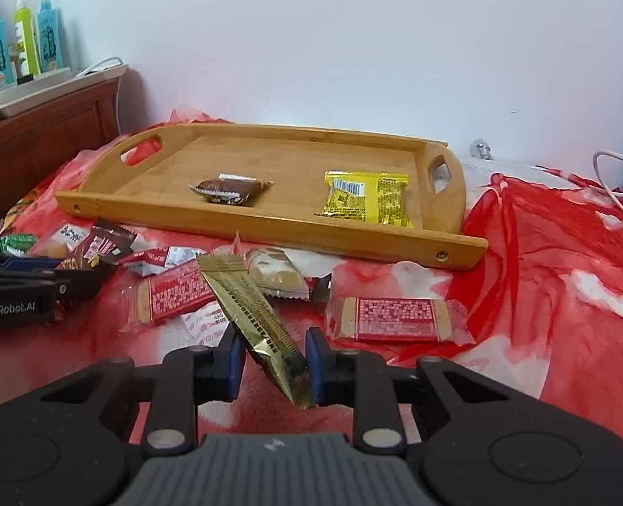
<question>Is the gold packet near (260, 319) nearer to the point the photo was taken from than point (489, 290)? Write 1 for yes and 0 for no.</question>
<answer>1</answer>
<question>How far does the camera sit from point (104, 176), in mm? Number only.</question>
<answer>339</answer>
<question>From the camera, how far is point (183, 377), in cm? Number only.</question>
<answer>7.8</answer>
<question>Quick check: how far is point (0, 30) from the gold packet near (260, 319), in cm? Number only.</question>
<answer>74.5</answer>
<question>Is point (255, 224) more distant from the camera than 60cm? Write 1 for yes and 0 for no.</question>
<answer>0</answer>
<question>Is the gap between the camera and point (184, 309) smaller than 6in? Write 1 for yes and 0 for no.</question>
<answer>0</answer>
